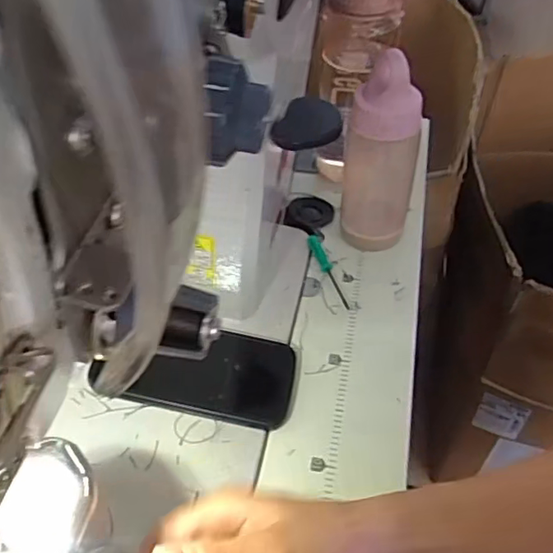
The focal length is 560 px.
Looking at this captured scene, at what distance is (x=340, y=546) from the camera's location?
29.5 cm

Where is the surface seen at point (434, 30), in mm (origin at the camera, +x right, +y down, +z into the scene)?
(331, -516, 1185)

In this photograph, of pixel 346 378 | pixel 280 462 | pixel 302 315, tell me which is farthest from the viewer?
pixel 302 315

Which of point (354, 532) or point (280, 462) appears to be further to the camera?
point (280, 462)

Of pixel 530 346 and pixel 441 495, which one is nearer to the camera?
pixel 441 495

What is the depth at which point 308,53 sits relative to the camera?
562 mm

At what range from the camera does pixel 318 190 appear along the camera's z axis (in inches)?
25.87

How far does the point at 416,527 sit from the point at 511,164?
3.764ft

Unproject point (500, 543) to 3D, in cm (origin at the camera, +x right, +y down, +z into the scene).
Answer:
(13.7, 16.4, 34.6)

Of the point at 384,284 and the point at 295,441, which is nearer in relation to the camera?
the point at 295,441

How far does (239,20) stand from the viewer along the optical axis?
0.598ft

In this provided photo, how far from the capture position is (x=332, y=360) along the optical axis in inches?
19.87

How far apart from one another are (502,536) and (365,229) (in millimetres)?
322

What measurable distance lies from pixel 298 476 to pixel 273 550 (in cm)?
15.5

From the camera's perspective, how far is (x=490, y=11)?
254.8 centimetres

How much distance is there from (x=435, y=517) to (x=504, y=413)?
2.129ft

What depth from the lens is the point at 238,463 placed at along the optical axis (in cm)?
44.1

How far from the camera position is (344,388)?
0.488 metres

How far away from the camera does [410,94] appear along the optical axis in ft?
1.584

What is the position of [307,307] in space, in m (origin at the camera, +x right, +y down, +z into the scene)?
(0.030, 0.030, 0.549)

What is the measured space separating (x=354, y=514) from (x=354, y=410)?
6.46 inches

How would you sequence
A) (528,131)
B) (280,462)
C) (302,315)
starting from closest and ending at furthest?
(280,462), (302,315), (528,131)
